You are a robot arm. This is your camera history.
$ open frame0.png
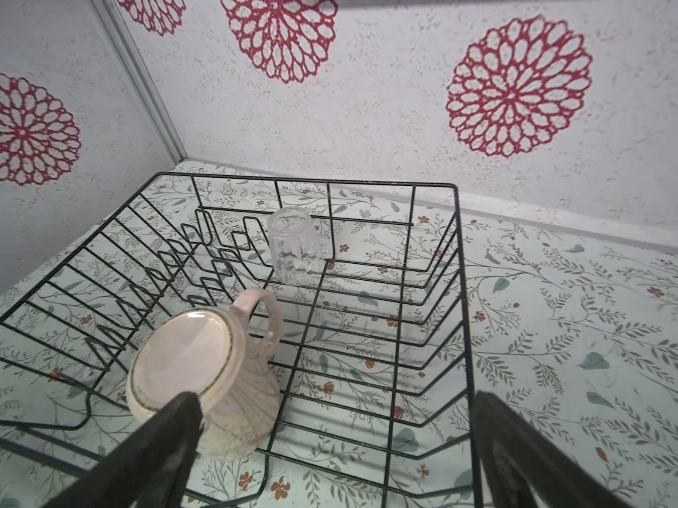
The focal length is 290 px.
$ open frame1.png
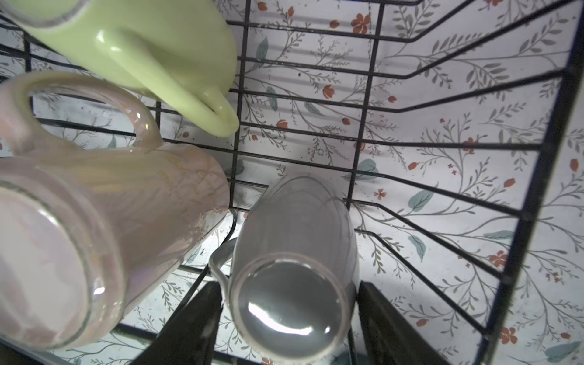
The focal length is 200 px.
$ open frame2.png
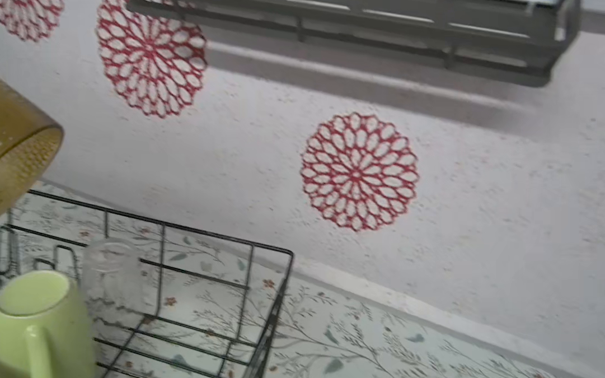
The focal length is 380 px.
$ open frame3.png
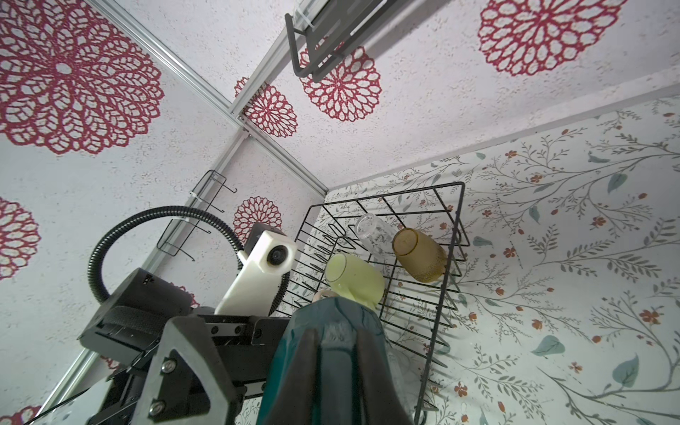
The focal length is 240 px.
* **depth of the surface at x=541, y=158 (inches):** 16
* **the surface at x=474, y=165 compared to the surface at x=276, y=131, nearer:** surface at x=474, y=165
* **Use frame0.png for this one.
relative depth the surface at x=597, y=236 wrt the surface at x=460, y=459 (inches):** 7
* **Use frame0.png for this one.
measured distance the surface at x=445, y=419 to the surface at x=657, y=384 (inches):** 9
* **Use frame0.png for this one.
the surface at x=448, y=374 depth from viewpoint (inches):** 13
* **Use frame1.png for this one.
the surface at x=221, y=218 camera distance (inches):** 7
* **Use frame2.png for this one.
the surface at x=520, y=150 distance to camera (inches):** 19
